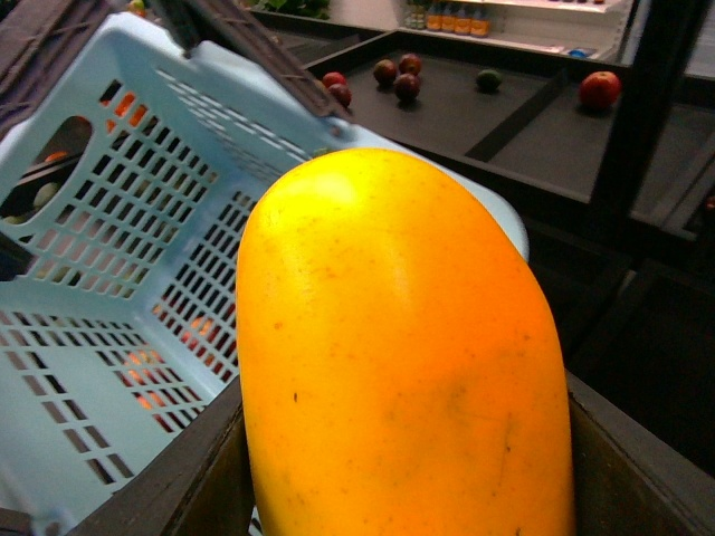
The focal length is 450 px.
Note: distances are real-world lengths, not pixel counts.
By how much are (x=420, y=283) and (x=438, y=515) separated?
3.4 centimetres

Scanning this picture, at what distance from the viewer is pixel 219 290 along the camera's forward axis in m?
0.472

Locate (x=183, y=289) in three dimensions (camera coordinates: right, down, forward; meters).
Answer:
(-0.190, 0.018, 0.484)

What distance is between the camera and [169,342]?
473 millimetres

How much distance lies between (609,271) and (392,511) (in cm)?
75.8

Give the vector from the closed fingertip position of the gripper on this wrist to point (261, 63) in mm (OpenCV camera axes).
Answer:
(-60, -137, 140)

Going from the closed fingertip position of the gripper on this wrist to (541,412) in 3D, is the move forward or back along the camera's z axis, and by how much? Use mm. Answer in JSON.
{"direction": "back", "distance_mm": 29}

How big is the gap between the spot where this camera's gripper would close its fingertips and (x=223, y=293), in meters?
0.396

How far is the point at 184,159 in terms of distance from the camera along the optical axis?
449 millimetres

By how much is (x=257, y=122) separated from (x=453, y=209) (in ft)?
0.889

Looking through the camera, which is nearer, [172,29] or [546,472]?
[546,472]

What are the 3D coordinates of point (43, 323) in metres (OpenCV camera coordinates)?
(-0.277, 0.044, 0.387)

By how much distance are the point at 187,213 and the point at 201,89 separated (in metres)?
0.185

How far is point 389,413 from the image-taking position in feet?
0.211

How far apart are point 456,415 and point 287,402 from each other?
0.083 ft

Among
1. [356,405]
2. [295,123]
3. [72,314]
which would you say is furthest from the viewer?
[72,314]

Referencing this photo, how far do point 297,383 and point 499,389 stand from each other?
3.1 cm

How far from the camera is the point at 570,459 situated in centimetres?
7.9

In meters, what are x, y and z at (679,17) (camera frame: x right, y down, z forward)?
(0.378, -0.301, 0.518)

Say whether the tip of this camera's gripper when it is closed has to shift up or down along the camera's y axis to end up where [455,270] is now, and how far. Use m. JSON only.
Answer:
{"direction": "up", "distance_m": 0.023}

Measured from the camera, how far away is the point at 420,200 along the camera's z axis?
7.4cm

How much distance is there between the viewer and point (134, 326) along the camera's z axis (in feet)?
1.567

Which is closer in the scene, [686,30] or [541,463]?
[541,463]

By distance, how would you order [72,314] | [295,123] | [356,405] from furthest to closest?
1. [72,314]
2. [295,123]
3. [356,405]

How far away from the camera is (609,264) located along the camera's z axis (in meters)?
0.711

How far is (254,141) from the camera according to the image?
14.10 inches

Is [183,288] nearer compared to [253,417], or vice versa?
[253,417]
